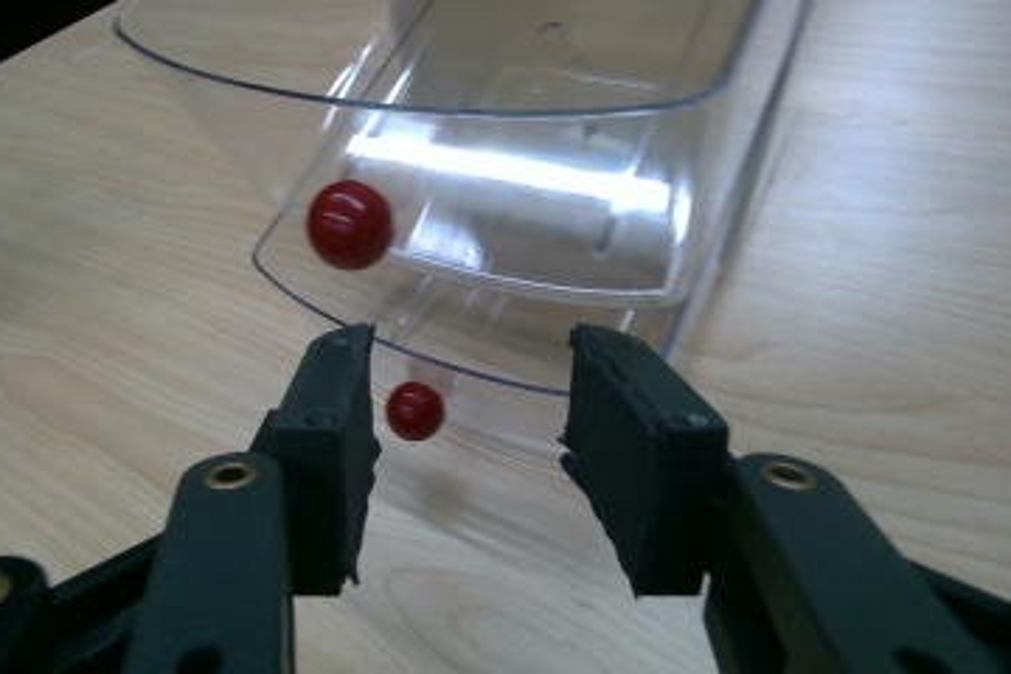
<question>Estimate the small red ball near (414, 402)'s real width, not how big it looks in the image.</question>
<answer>1.6 cm</answer>
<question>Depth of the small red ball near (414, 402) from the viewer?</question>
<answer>17.0 cm</answer>
